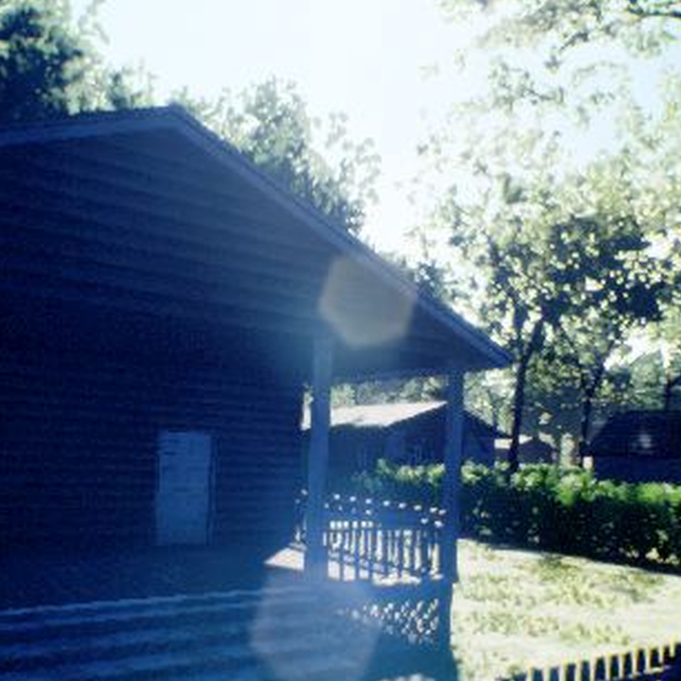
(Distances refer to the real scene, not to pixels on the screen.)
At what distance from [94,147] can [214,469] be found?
733 centimetres

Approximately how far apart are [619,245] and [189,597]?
50630 mm

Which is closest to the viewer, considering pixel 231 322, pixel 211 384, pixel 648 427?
pixel 231 322

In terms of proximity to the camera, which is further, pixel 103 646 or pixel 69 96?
pixel 69 96

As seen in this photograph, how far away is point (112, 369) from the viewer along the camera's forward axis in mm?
13193

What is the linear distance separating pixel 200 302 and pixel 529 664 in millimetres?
6782

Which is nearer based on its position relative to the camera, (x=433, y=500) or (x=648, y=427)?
(x=433, y=500)

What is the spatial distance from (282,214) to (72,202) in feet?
8.58

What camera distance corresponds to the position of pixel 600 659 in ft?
18.6

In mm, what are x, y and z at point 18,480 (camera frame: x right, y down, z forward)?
(-5548, 2452, 12059)

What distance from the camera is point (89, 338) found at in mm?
10848

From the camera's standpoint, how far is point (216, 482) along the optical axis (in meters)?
14.0

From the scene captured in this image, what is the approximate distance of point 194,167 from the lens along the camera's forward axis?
911 cm

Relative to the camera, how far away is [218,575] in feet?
33.9

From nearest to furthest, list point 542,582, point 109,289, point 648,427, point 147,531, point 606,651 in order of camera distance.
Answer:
point 109,289, point 606,651, point 147,531, point 542,582, point 648,427

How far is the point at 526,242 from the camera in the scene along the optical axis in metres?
53.3

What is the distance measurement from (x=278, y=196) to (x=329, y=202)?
3775cm

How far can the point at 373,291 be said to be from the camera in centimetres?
1045

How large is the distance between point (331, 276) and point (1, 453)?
21.6 ft

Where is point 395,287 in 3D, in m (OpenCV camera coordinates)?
(0.77, -0.68, 10.01)

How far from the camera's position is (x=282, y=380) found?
596 inches

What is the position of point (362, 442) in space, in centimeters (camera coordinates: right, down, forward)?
(154, 727, 4876)

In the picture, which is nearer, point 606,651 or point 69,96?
point 606,651
